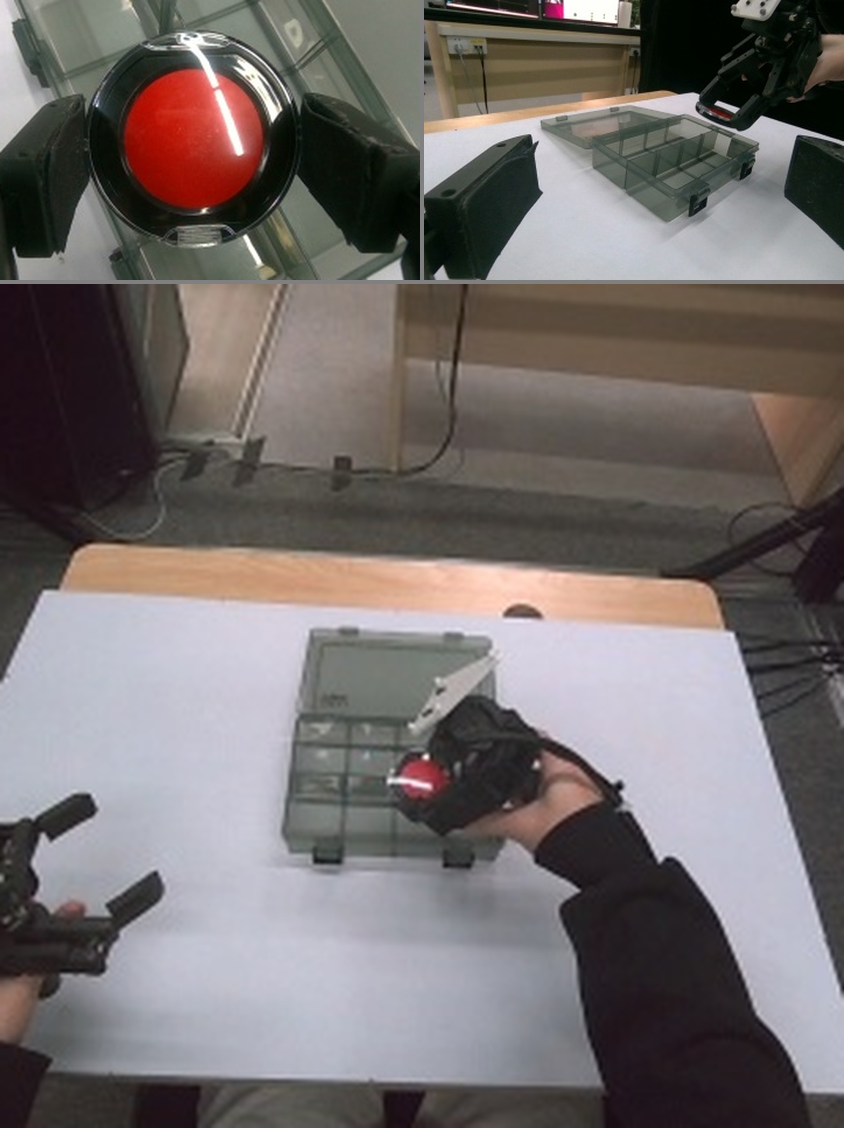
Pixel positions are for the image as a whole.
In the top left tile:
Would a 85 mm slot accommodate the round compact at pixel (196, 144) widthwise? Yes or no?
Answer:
yes
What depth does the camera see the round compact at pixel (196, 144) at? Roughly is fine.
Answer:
about 84 mm
